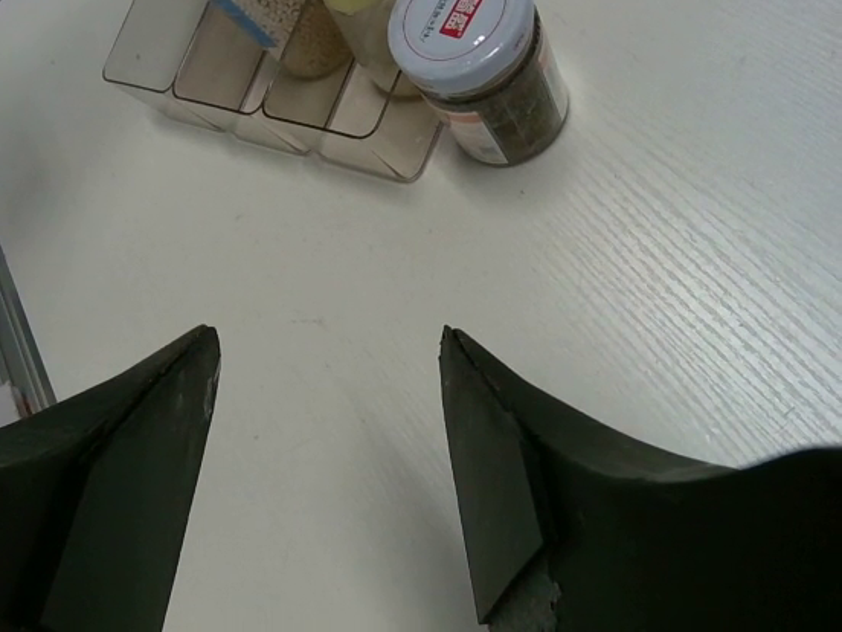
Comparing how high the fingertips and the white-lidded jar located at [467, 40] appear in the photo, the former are lower.
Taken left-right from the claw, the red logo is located 5.1 cm right.
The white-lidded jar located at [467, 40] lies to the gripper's right.
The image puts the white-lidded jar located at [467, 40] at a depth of 23.9 cm.
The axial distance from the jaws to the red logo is 15.7 cm.
